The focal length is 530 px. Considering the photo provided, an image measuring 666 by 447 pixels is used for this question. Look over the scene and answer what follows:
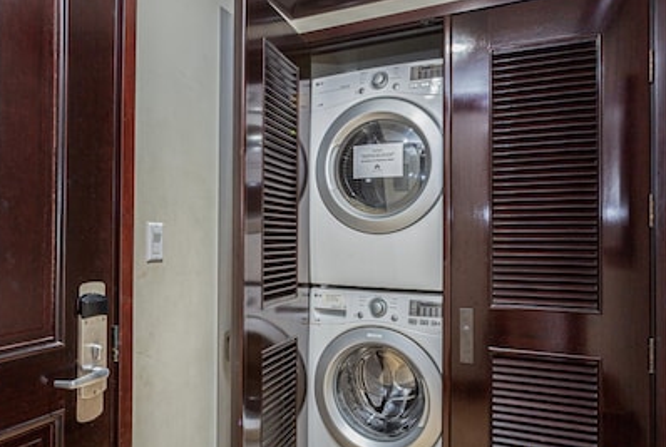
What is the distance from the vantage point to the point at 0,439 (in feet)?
3.30

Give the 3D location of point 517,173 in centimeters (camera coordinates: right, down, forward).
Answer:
(67, -18, 203)

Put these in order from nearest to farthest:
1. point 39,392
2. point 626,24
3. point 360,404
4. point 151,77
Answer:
point 39,392
point 151,77
point 626,24
point 360,404

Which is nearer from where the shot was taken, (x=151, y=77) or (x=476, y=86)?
(x=151, y=77)

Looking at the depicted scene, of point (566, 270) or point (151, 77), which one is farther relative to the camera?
point (566, 270)

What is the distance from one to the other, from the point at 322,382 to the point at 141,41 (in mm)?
1576

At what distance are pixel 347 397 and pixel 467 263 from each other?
31.9 inches

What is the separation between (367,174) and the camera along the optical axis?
2.33 m

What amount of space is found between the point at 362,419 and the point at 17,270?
1.68 metres

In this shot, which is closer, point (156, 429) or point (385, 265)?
point (156, 429)

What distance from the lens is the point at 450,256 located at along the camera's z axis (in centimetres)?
211

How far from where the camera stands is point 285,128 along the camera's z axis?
208cm

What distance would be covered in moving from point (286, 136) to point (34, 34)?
3.63 feet

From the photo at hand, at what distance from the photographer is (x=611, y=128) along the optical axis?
194 cm

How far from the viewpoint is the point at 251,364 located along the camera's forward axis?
69.3 inches

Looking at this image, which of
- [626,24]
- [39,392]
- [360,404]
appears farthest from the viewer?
[360,404]

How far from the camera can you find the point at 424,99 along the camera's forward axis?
2.22 metres

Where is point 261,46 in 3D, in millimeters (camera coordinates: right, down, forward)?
(-254, -616, 1831)

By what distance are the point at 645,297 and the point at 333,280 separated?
3.72 ft

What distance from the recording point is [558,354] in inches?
77.9

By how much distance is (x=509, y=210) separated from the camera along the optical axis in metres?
2.04

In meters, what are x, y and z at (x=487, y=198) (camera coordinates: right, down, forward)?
(0.57, -0.09, 2.07)

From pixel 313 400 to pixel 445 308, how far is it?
0.74 meters
